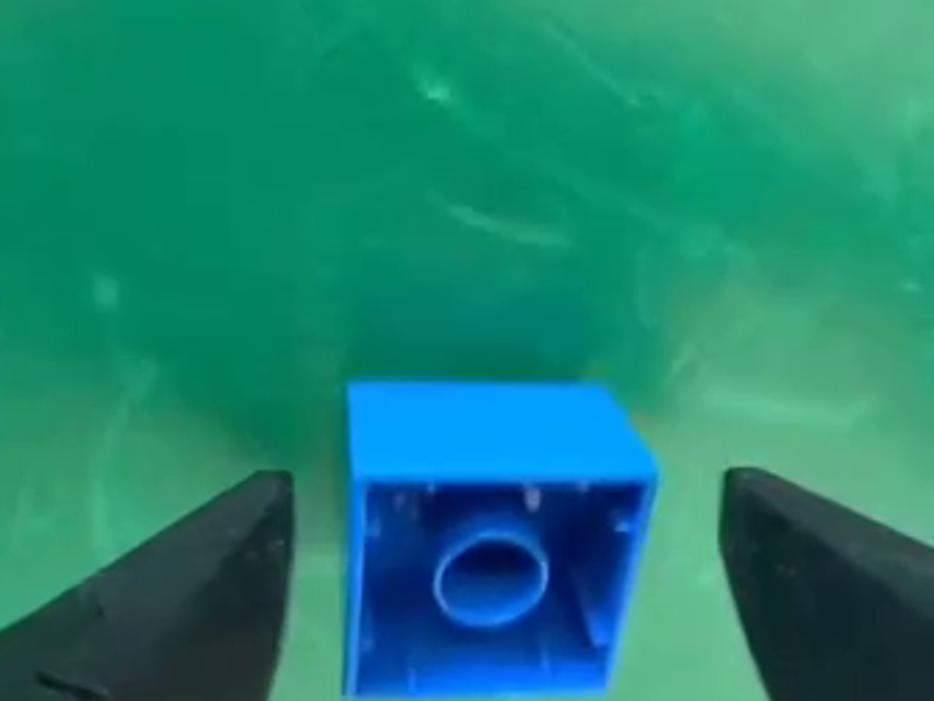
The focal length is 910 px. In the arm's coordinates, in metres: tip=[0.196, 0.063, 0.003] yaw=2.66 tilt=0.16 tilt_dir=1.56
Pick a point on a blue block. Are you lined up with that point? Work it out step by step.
Blue block: pixel (490, 541)
Where the gripper would land: (533, 520)
Offset right in the image ≈ -0.006 m
Offset up in the image ≈ 0.003 m
Image right, in the arm's axes = (cos(yaw), sin(yaw)) = (cos(2.66), sin(2.66)) = (-0.886, 0.463)
Image up, in the arm's axes = (-sin(yaw), cos(yaw)) = (-0.463, -0.886)
Move = offset right * image right + offset up * image up = -0.006 * (-0.886, 0.463) + 0.003 * (-0.463, -0.886) = (0.004, -0.005) m
Target = tip + move = (0.196, 0.063) + (0.004, -0.005) = (0.200, 0.058) m
Length of the move = sqrt(0.004^2 + (-0.005)^2) = 0.006 m
Lined up (within 0.02 m)? 0.006 < 0.02, so yes
